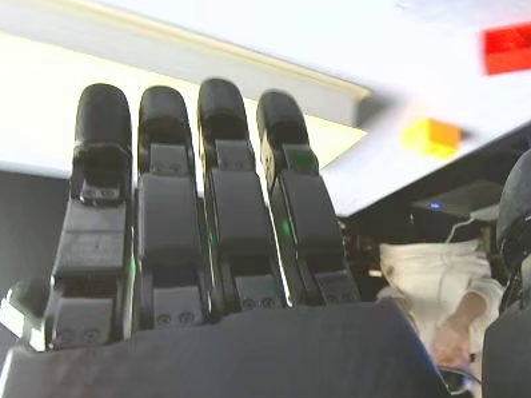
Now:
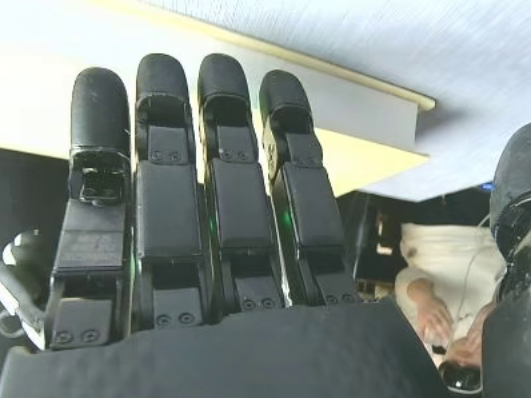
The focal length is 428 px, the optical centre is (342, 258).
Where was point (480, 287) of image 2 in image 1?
[451, 302]
